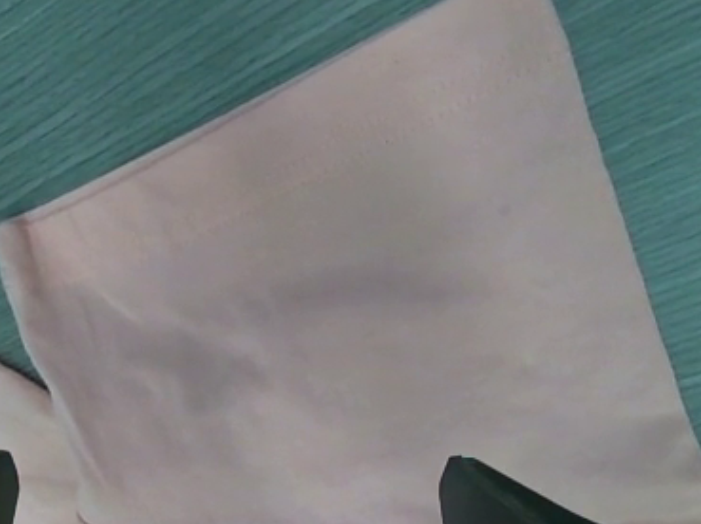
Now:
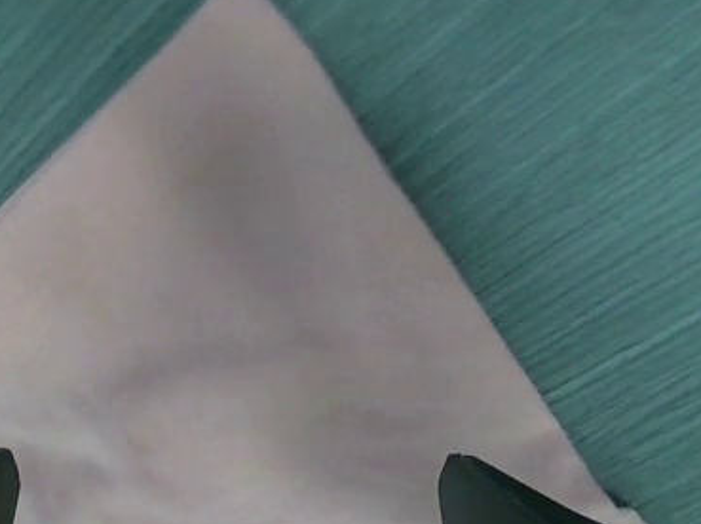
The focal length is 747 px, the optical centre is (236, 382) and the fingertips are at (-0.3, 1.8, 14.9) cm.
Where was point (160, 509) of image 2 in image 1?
[302, 417]
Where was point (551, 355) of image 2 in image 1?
[694, 347]
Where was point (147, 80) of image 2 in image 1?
[411, 27]
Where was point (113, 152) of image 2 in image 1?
[358, 83]
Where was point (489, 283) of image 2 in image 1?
[659, 273]
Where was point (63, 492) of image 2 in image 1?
[216, 385]
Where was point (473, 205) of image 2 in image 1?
[665, 203]
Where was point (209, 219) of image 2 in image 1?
[427, 161]
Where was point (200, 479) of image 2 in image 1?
[346, 396]
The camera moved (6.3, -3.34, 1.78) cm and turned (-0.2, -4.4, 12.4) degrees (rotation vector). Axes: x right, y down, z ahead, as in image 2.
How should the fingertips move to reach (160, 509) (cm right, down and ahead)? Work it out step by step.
Same point in image 1: (302, 417)
Lens distortion: small
With the camera's turn undone = (302, 417) rotated by (0.2, 4.4, -12.4) degrees = (366, 393)
Shift in x = 366 - 160 = 206 px
Pixels from centre = 366 - 236 = 130 px
Depth = (focal length * move right - pixels from centre * move ahead) / shift = (747 * 6.3 - 130 * 1.78) / 206 = (4706.1 - 231.4) / 206 = 4474.7 / 206 = 21.7 cm
Right of the camera = (x - centre x) * depth / focal length = (160 - 236) * 21.7 / 747 = -2.2 cm
Down from the camera = (y - centre y) * depth / focal length = (509 - 382) * 21.7 / 747 = 3.7 cm
Offset = (right, down, depth) - fingertips = (-2.2, 3.7, 21.7) - (-0.3, 1.8, 14.9) = (-1.9, 1.9, 6.8) cm
Between the fingers? no
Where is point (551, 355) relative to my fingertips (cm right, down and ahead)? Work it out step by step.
Same point in image 1: (694, 347)
Lens distortion: small
With the camera's turn undone = (694, 347) rotated by (0.2, 4.4, -12.4) degrees = (757, 233)
Shift in x = 757 - 551 = 206 px
Pixels from centre = 757 - 236 = 521 px
Depth = (focal length * move right - pixels from centre * move ahead) / shift = (747 * 6.3 - 521 * 1.78) / 206 = (4706.1 - 927.38) / 206 = 3778.72 / 206 = 18.3 cm
Right of the camera = (x - centre x) * depth / focal length = (551 - 236) * 18.3 / 747 = 7.7 cm
Down from the camera = (y - centre y) * depth / focal length = (355 - 382) * 18.3 / 747 = -0.7 cm
Offset = (right, down, depth) - fingertips = (7.7, -0.7, 18.3) - (-0.3, 1.8, 14.9) = (8.0, -2.5, 3.4) cm
Between the fingers? no
